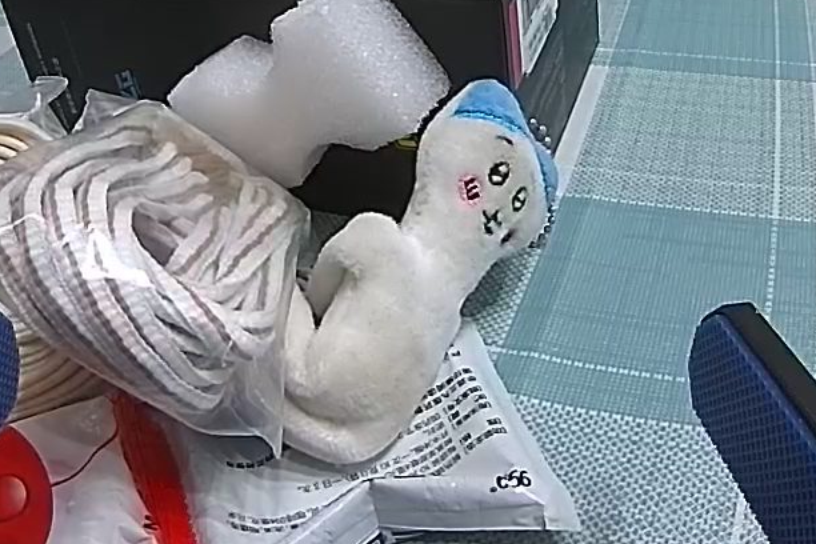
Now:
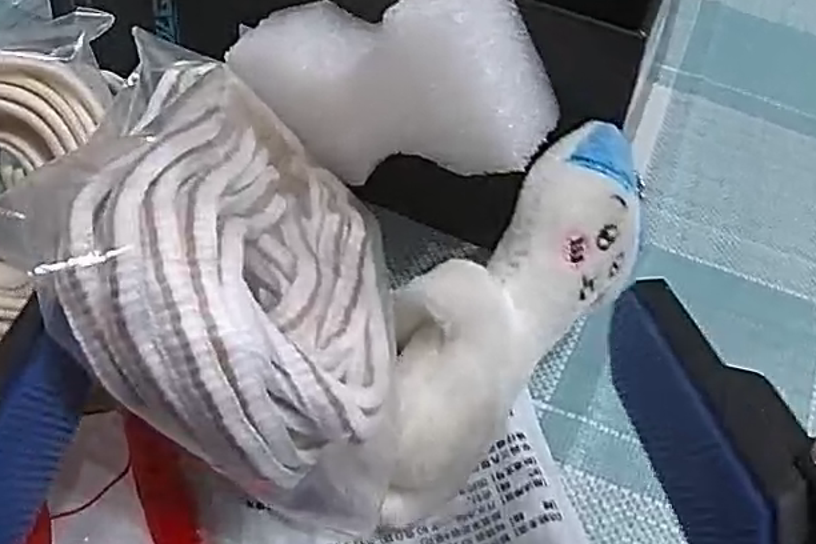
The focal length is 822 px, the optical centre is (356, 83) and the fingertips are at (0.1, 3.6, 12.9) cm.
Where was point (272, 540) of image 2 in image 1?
[243, 488]
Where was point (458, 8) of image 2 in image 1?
[324, 5]
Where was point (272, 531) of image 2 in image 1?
[243, 481]
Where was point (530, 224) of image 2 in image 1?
[426, 176]
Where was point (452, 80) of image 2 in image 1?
[332, 66]
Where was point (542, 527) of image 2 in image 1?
[486, 441]
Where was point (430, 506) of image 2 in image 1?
[382, 440]
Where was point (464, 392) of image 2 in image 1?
[383, 327]
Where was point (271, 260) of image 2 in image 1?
[168, 226]
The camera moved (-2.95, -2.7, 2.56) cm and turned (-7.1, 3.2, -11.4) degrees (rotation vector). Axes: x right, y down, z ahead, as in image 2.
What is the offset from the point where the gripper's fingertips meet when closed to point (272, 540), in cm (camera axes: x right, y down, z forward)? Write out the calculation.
Same point in image 1: (243, 488)
Lens distortion: large, but it mostly cancels out here
Without the rotation = (243, 488) rotated by (7.1, -3.2, 11.4) degrees = (137, 340)
Shift in y = 340 - 540 = -200 px
Pixels from centre = 340 - 83 = 257 px
Depth = (focal length · move down - pixels from centre · move ahead) / shift = (822 · (-2.7) - 257 · 2.56) / (-200) = (-2219.4 - 657.92) / (-200) = -2877.32 / (-200) = 14.4 cm
Right of the camera ≈ -1.7 cm
Down from the camera ≈ 9.1 cm
Offset = (right, down, depth) - fingertips = (-1.7, 9.1, 14.4) - (0.1, 3.6, 12.9) = (-1.8, 5.5, 1.5) cm
Is that point where the fingertips would close? no
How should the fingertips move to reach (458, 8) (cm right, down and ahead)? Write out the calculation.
Same point in image 1: (324, 5)
Lens distortion: small
Without the rotation = (324, 5) rotated by (7.1, -3.2, 11.4) degrees = (304, -109)
Shift in x = 304 - 458 = -154 px
Pixels from centre = 304 - 356 = -52 px
Depth = (focal length · move right - pixels from centre · move ahead) / shift = (822 · (-2.95) - (-52) · 2.56) / (-154) = (-2424.9 - (-133.12)) / (-154) = -2291.78 / (-154) = 14.9 cm
Right of the camera = (x - centre x) · depth / focal length = (458 - 356) · 14.9 / 822 = 1.8 cm
Down from the camera = (y - centre y) · depth / focal length = (8 - 83) · 14.9 / 822 = -1.4 cm
Offset = (right, down, depth) - fingertips = (1.8, -1.4, 14.9) - (0.1, 3.6, 12.9) = (1.7, -5.0, 2.0) cm
Is that point where the fingertips would close? no
